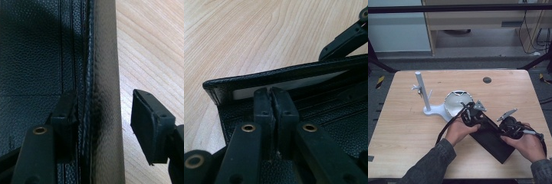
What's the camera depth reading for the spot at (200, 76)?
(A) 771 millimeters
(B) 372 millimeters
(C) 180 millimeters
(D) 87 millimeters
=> C
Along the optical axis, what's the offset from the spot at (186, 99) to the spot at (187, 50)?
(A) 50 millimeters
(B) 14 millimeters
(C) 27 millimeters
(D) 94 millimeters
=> C
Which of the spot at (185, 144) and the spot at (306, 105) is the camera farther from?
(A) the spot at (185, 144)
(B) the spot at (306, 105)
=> B
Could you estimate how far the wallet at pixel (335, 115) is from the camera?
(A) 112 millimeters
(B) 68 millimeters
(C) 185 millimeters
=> C
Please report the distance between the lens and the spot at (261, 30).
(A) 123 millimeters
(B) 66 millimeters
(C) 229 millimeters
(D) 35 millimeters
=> C
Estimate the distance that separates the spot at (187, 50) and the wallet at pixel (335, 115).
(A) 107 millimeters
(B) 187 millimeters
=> B
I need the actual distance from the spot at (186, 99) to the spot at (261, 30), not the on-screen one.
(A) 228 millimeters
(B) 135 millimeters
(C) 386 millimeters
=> B
